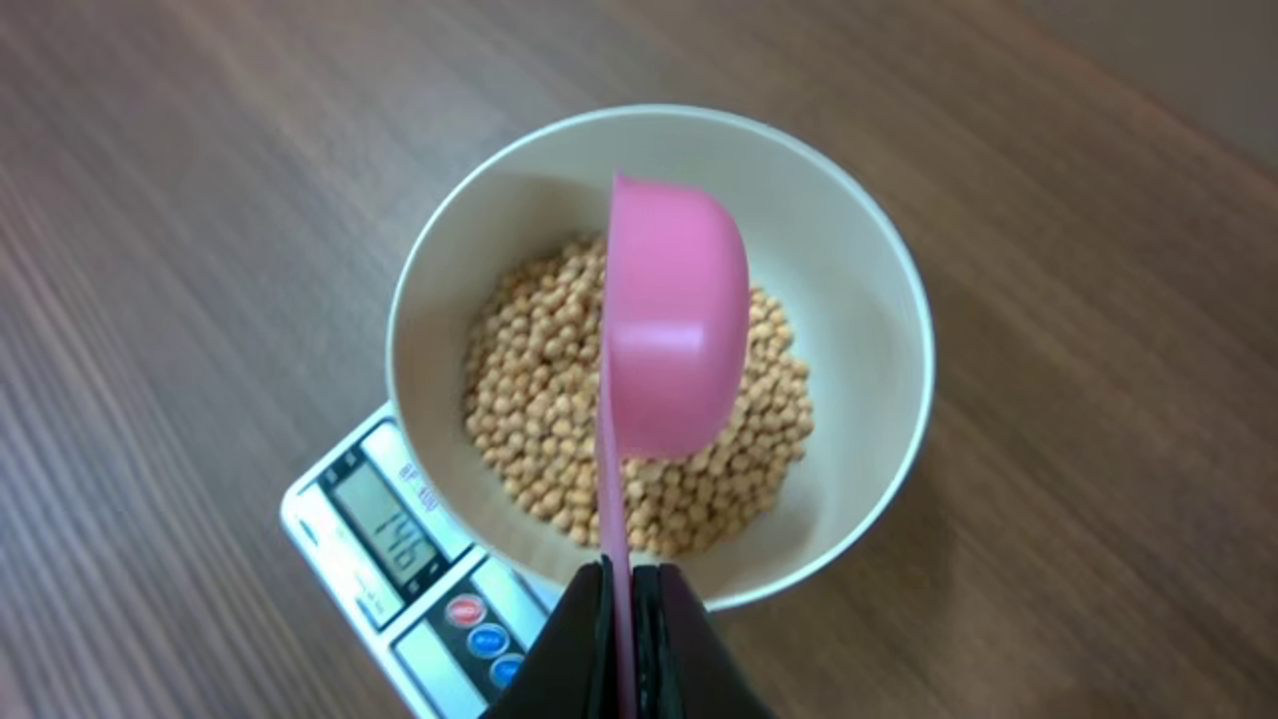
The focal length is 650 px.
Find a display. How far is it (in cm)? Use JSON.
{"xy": [388, 528], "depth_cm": 26.0}
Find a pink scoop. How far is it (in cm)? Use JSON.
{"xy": [675, 282], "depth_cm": 13.5}
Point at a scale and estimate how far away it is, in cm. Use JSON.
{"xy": [446, 612], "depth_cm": 24.8}
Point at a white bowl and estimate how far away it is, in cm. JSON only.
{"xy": [827, 252], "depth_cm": 23.3}
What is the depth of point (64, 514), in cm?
27.9
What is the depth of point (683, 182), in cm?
24.7
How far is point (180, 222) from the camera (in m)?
0.333
